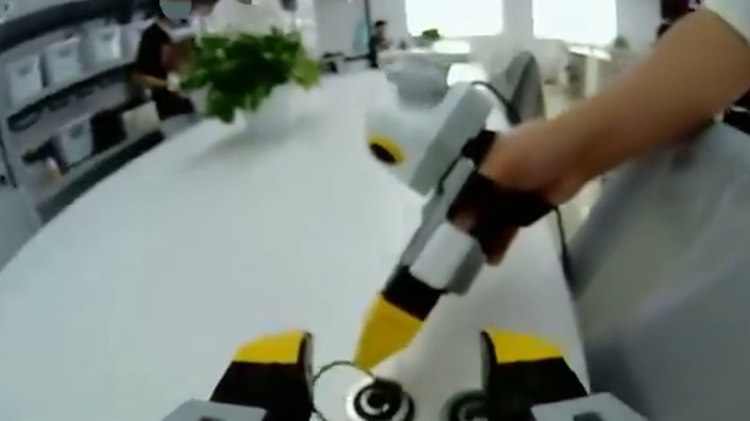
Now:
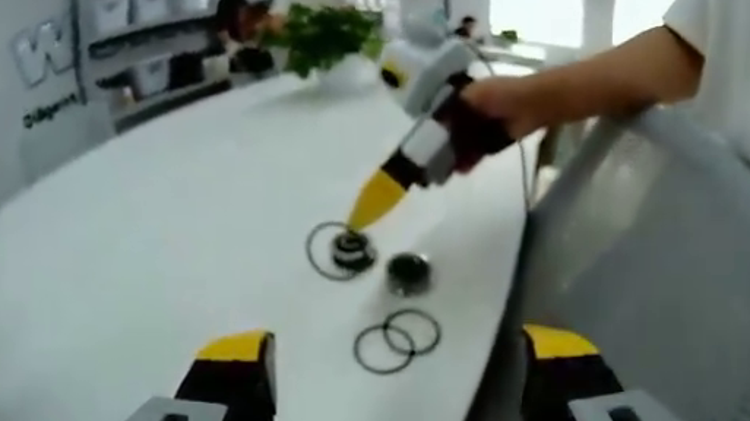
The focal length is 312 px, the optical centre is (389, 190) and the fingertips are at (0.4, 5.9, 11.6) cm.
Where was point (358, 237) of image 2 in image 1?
[386, 389]
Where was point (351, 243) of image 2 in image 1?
[380, 403]
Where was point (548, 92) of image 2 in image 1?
[592, 136]
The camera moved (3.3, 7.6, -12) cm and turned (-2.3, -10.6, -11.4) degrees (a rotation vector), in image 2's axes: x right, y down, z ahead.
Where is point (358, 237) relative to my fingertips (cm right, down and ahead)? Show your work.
Match in image 1: (386, 389)
Lens distortion: too large to triangulate
Estimated depth: about 29.7 cm
Right of the camera = (x - centre x) * depth / focal length = (358 - 389) * 29.7 / 312 = -3.0 cm
Down from the camera = (y - centre y) * depth / focal length = (237 - 190) * 29.7 / 312 = 4.5 cm
From the fingertips = (right, down, depth) - fingertips = (-3.0, 4.5, 29.7) - (0.4, 5.9, 11.6) = (-3.4, -1.4, 18.1) cm
If I closed now, would that point be between the fingertips? no
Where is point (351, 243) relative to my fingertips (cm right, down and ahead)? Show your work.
Match in image 1: (380, 403)
Lens distortion: too large to triangulate
Estimated depth: about 29.0 cm
Right of the camera = (x - centre x) * depth / focal length = (351 - 389) * 29.0 / 312 = -3.5 cm
Down from the camera = (y - centre y) * depth / focal length = (243 - 190) * 29.0 / 312 = 4.9 cm
From the fingertips = (right, down, depth) - fingertips = (-3.5, 4.9, 29.0) - (0.4, 5.9, 11.6) = (-3.9, -1.0, 17.4) cm
If I closed now, would that point be between the fingertips? no
